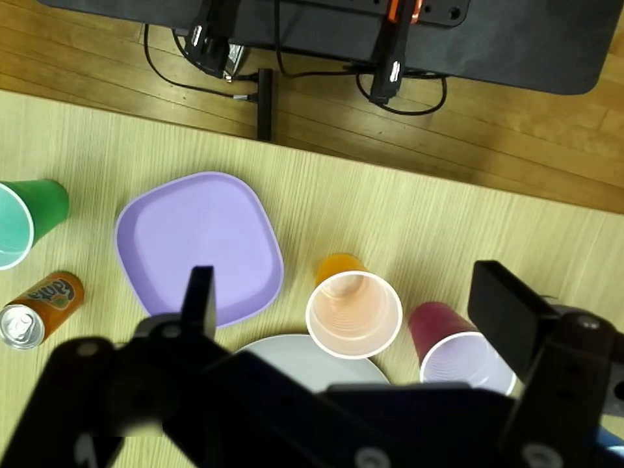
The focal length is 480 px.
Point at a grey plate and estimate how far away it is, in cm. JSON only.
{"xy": [314, 358], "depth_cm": 60.4}
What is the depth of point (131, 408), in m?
0.11
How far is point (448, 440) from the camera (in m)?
0.09
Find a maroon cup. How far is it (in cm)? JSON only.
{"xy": [437, 328], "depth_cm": 50.4}
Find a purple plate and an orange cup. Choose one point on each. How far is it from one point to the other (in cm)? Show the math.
Purple plate: pixel (197, 240), depth: about 58.2 cm
Orange cup: pixel (353, 319), depth: about 53.3 cm
Gap across the image: about 20.0 cm
Depth gap = 58.2 - 53.3 = 4.9 cm
Total distance = sqrt(gap across the image^2 + depth gap^2) = sqrt(20.0^2 + 4.9^2) = 20.6 cm
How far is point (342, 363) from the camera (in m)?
0.60
